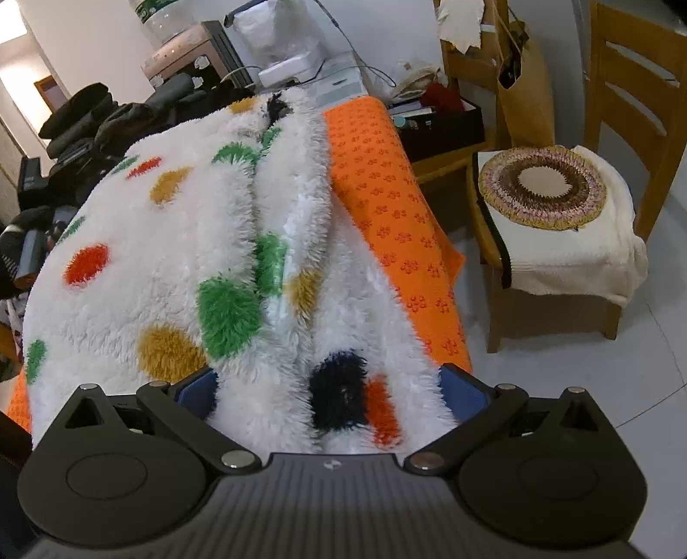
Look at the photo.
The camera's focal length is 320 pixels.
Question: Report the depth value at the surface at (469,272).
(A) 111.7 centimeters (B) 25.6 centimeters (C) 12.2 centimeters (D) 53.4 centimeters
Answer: (A) 111.7 centimeters

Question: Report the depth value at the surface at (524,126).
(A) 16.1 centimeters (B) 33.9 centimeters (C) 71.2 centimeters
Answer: (C) 71.2 centimeters

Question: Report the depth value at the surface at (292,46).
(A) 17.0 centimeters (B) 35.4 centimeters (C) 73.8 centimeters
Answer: (C) 73.8 centimeters

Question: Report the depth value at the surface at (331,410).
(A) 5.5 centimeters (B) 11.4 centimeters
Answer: (B) 11.4 centimeters

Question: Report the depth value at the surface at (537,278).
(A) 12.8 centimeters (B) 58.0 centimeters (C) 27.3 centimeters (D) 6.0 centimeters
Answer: (B) 58.0 centimeters

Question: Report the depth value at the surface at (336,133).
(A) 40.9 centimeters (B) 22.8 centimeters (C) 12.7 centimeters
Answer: (A) 40.9 centimeters

